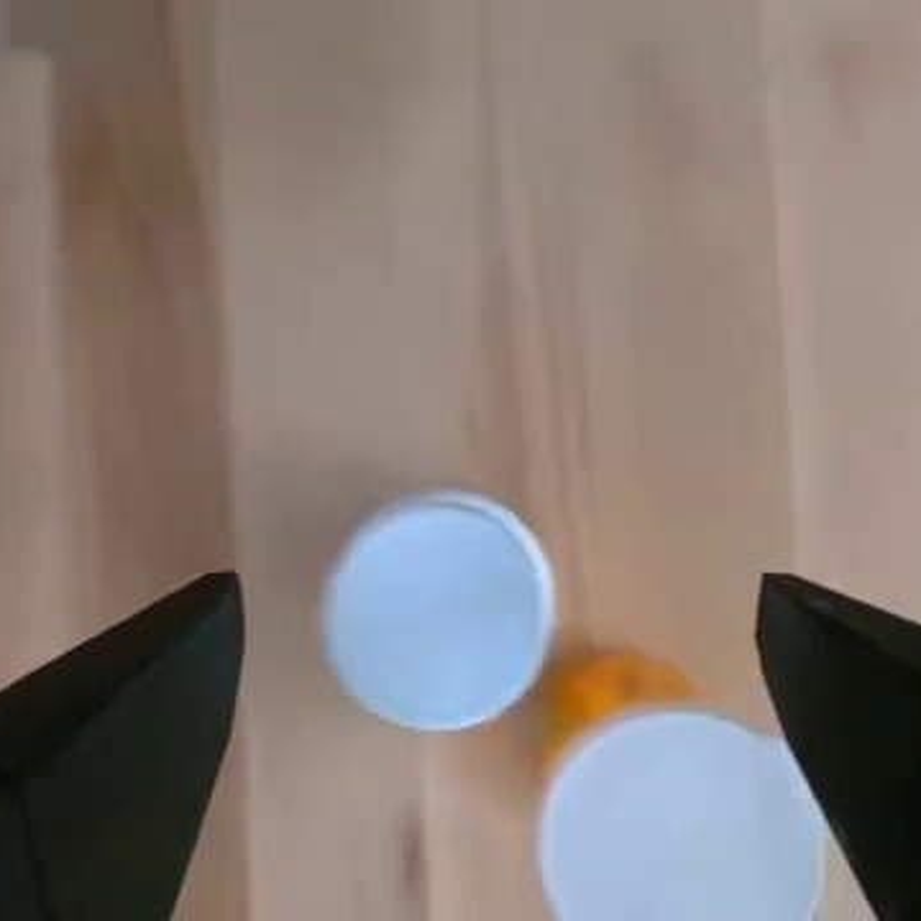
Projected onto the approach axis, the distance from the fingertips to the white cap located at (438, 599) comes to 1.8 centimetres.
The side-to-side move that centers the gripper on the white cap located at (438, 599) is 1.0 centimetres to the left.
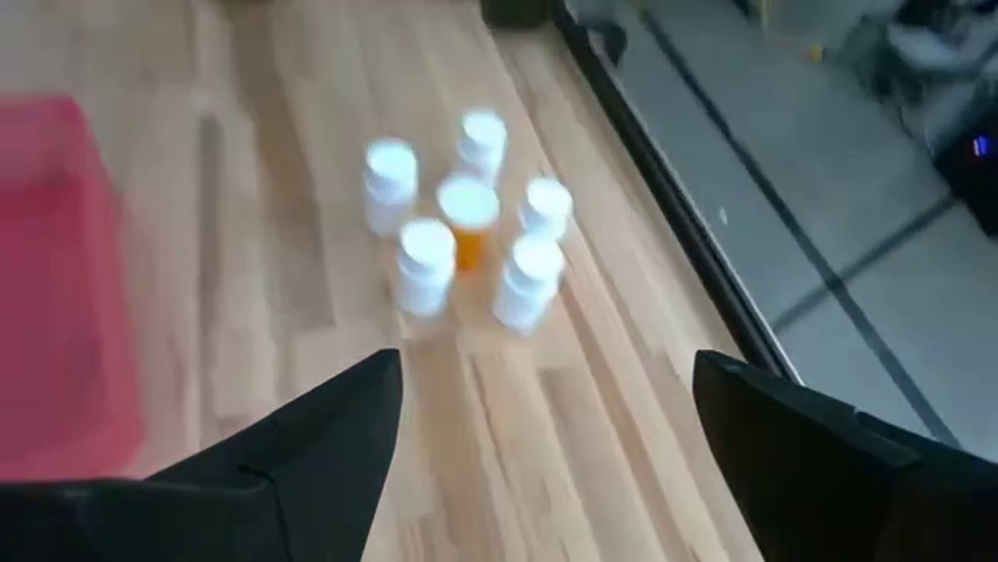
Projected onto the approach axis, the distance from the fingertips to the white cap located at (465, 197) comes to 26.9 centimetres.
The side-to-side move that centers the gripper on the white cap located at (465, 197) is 4.2 centimetres to the left.
